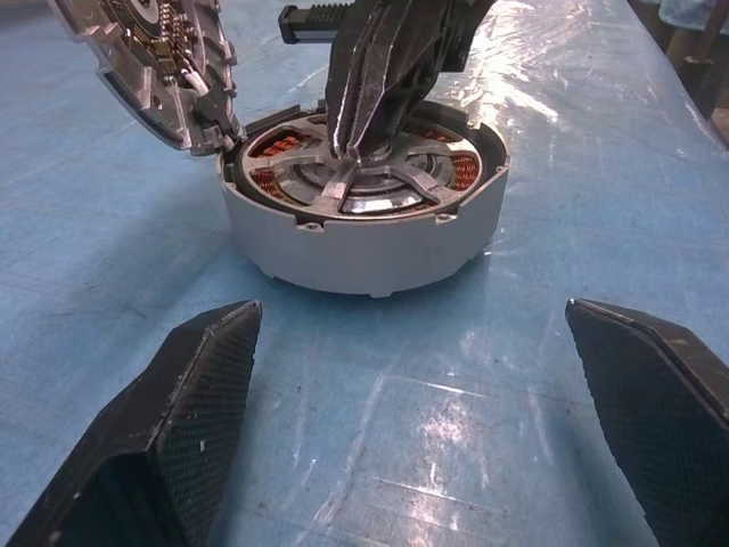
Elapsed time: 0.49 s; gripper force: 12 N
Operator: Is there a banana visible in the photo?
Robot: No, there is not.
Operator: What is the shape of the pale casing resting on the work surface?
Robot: Round, like a short cylinder
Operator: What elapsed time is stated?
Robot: 0.49 s
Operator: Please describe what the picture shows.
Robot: The picture shows an opened round motor with copper windings on a shiny blue-covered surface, with a black tool positioned over its centre, a partly visible metal part beside it, and two dark gripper jaws in the foreground.
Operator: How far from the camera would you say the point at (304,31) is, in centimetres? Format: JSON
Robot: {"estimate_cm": 16.7}
